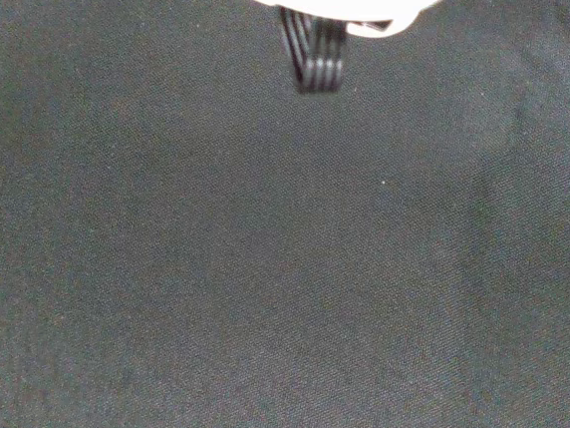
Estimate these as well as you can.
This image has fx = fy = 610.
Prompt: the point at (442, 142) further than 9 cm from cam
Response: Yes.

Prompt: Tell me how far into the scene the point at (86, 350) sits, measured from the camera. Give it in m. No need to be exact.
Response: 0.19 m.

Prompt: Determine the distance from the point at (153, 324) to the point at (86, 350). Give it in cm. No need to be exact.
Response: 2 cm.

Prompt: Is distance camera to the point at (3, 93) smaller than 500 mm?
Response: Yes.

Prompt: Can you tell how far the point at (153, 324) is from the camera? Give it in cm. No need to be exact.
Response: 19 cm.

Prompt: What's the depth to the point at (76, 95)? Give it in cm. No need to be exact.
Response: 20 cm.

